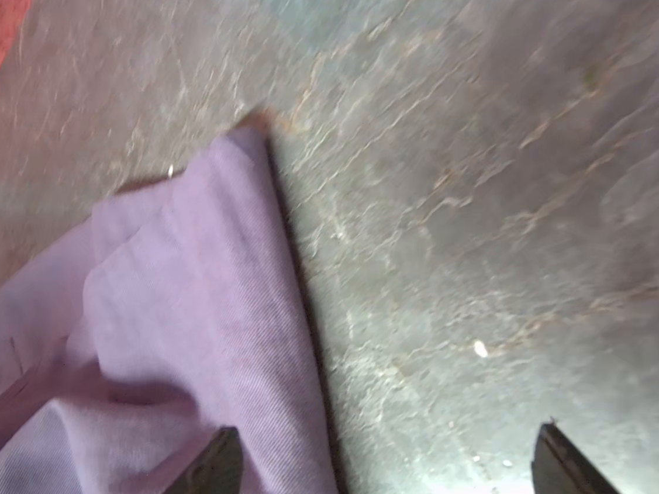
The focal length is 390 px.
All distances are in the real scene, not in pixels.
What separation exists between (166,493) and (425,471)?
0.122 m

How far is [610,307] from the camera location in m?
0.119

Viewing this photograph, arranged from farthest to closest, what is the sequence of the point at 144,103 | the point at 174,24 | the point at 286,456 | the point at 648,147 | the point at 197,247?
1. the point at 144,103
2. the point at 174,24
3. the point at 197,247
4. the point at 286,456
5. the point at 648,147

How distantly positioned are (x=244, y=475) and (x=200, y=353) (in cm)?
6.9

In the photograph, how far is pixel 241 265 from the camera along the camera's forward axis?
21.1cm

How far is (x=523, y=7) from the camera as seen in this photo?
133mm

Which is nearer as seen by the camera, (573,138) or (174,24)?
(573,138)

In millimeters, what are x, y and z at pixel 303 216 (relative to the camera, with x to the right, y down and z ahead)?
(-12, -15, 209)

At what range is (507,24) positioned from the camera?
13.7 centimetres

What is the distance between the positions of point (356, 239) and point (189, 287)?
0.363ft

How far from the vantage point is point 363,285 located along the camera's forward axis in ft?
0.606

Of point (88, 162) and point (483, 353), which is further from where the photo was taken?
point (88, 162)

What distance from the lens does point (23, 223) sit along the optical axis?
49.2 centimetres

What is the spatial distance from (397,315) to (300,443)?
7.2cm

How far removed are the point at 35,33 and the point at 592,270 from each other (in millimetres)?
566

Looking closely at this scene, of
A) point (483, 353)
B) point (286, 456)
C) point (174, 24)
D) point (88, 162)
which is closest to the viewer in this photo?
point (483, 353)

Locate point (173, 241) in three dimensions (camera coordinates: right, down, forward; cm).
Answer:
(-9.2, -0.4, 25.3)

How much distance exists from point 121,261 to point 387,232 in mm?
195

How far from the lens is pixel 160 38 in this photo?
296 mm

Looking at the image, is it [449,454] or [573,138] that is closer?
[573,138]

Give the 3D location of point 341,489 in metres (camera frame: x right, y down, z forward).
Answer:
(0.007, 0.110, 0.198)

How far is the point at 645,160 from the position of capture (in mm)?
111

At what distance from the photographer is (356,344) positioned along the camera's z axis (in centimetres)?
18.9
